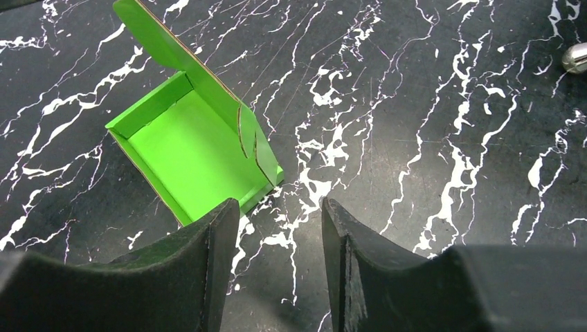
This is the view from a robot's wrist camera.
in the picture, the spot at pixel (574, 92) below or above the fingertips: above
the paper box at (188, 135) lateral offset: left: 0.083 m
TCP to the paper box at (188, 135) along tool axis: 0.109 m
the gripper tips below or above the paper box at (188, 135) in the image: below
